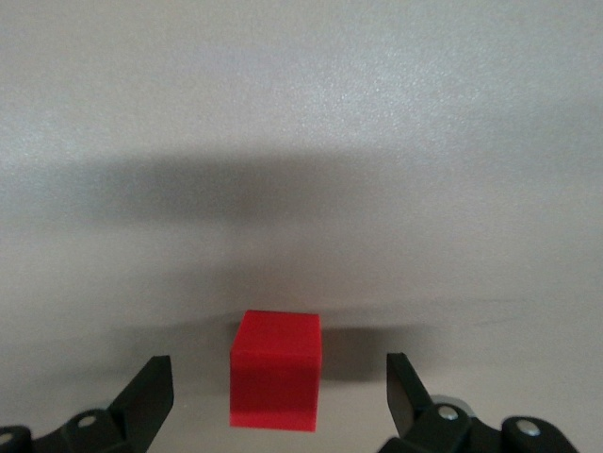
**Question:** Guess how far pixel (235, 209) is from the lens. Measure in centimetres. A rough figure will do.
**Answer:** About 15 centimetres.

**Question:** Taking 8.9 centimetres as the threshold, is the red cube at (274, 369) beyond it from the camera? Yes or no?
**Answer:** Yes

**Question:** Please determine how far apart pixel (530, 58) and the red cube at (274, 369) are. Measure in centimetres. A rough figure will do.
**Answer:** Looks like 15 centimetres.

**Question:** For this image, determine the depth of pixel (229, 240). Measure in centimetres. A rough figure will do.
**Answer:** I'd say 16 centimetres.

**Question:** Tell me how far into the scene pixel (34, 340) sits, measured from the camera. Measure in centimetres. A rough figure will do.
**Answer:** Estimated at 17 centimetres.

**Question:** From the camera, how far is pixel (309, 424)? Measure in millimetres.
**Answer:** Its depth is about 139 millimetres.

